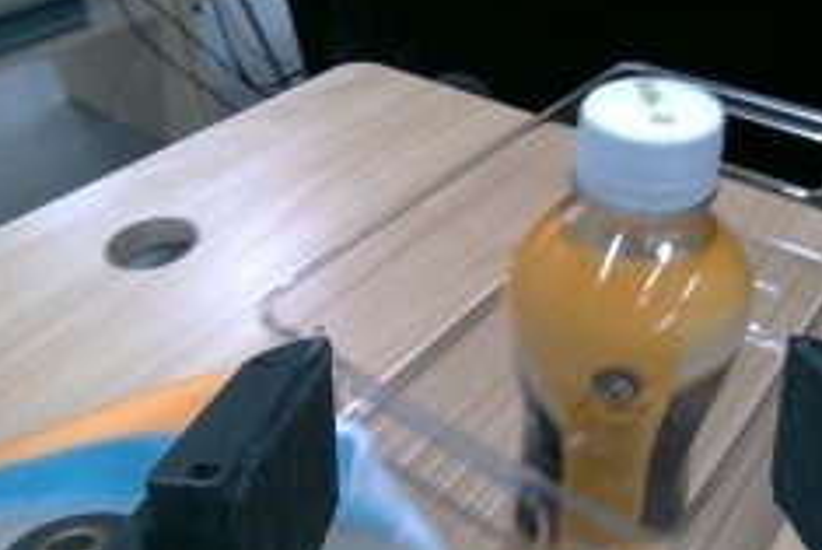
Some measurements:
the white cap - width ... 2.9 centimetres
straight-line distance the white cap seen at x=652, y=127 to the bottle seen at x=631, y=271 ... 3.2 centimetres
